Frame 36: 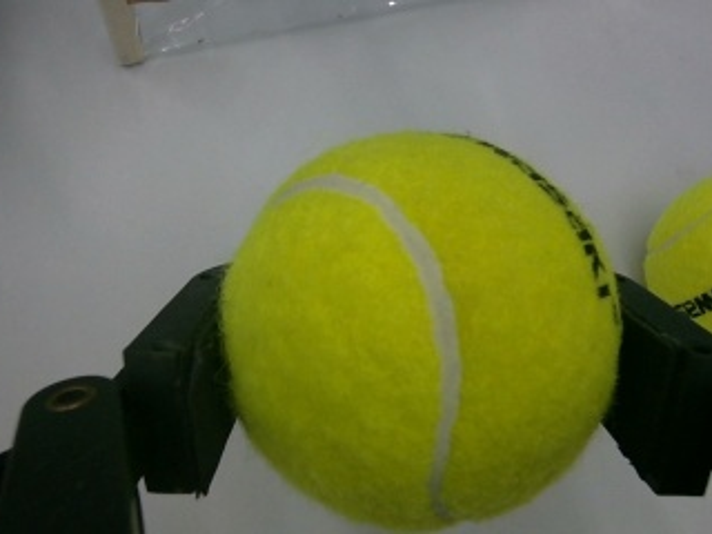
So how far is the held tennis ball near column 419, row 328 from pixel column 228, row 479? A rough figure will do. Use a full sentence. From the held tennis ball near column 419, row 328 to pixel column 228, row 479 it is 0.13 metres.
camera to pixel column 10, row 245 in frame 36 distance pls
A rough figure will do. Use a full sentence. The estimated depth of pixel column 10, row 245 in frame 36 from the camera is 0.18 metres.
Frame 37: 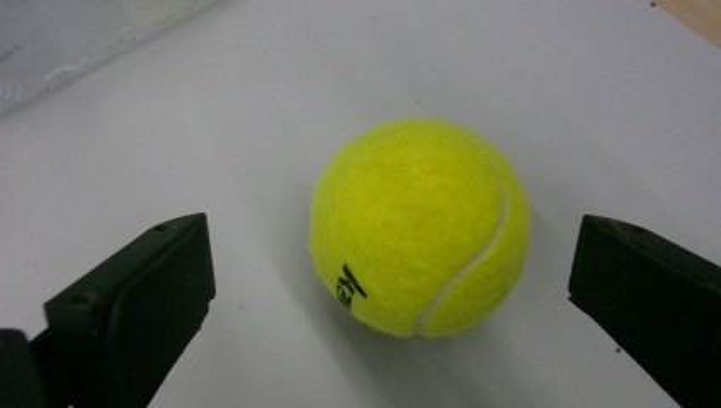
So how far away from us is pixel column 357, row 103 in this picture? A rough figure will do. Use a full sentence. The camera sees pixel column 357, row 103 at a depth of 0.17 metres.
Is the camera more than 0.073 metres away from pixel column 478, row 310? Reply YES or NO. YES
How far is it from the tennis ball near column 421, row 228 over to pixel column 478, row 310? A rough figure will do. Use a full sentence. The distance separating the tennis ball near column 421, row 228 and pixel column 478, row 310 is roughly 0.03 metres.
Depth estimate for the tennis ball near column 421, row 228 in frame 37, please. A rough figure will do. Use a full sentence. The camera's distance to the tennis ball near column 421, row 228 in frame 37 comes out to 0.08 metres.
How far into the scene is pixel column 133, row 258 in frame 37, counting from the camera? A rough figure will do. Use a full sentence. Looking through the camera, pixel column 133, row 258 in frame 37 is about 0.06 metres away.
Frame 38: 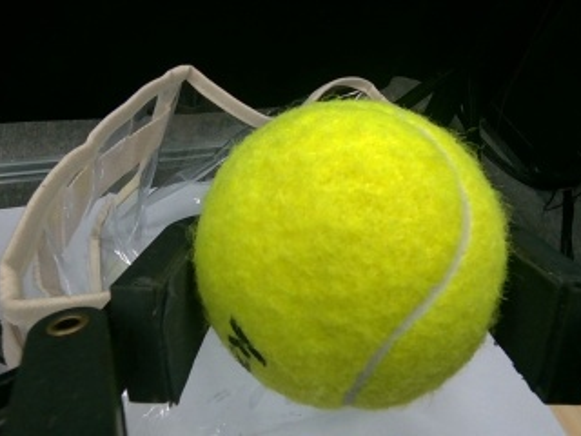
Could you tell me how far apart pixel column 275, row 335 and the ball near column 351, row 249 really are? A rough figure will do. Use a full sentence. The segment joining pixel column 275, row 335 and the ball near column 351, row 249 has a length of 0.02 metres.
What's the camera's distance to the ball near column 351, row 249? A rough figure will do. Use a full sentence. In this image, the depth of the ball near column 351, row 249 is roughly 0.06 metres.
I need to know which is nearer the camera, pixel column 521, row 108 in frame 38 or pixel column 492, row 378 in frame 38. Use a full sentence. Out of pixel column 521, row 108 in frame 38 and pixel column 492, row 378 in frame 38, closest to the camera is pixel column 492, row 378 in frame 38.
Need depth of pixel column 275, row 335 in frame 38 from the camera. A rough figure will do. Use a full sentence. Pixel column 275, row 335 in frame 38 lies at roughly 0.07 metres from the camera.
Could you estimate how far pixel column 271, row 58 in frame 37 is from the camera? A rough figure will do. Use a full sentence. The camera depth at pixel column 271, row 58 in frame 37 is 0.18 metres.
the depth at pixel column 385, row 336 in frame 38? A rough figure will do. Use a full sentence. In camera coordinates, pixel column 385, row 336 in frame 38 has a depth of 0.06 metres.
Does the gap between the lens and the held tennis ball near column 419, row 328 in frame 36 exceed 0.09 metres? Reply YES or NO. NO
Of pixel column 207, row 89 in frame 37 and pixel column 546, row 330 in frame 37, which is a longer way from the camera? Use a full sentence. Comparing how far pixel column 207, row 89 in frame 37 and pixel column 546, row 330 in frame 37 are from the camera, the farther is pixel column 207, row 89 in frame 37.
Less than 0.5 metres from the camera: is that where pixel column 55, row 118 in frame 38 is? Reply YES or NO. NO
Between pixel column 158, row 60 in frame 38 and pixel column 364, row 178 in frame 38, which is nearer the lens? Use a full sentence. Looking at pixel column 364, row 178 in frame 38 and pixel column 158, row 60 in frame 38, the camera sits closer to pixel column 364, row 178 in frame 38.
